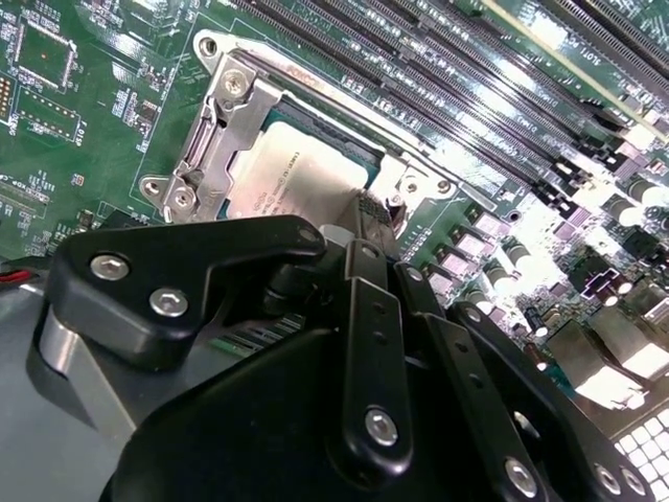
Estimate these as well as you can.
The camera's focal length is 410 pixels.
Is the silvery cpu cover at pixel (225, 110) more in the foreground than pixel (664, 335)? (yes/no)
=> Yes
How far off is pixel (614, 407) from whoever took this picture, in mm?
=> Approx. 174 millimeters
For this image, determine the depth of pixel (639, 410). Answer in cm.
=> Approx. 16.9 centimeters
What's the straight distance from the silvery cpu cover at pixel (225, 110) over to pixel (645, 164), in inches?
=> Approx. 5.9 inches
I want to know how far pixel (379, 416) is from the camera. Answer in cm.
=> Approx. 6.6 centimeters
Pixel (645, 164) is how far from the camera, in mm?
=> Approx. 149 millimeters
